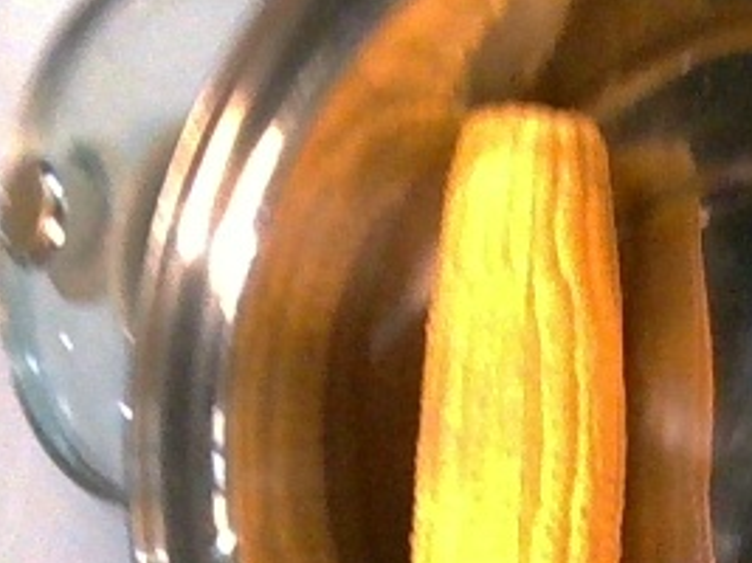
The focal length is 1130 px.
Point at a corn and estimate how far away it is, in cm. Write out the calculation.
Pixel: (522, 403)
Opposite edges: (420, 430), (623, 440)
Span in pixels = sqrt((623 - 420)^2 + (440 - 430)^2) = 203 px
Real span ≈ 4.5 cm
Depth = focal length * real span / span in pixels = 1130 * 4.5 / 203 = 25.0 cm
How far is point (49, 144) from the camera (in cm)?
53.6
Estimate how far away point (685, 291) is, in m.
0.287
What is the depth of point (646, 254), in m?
0.290
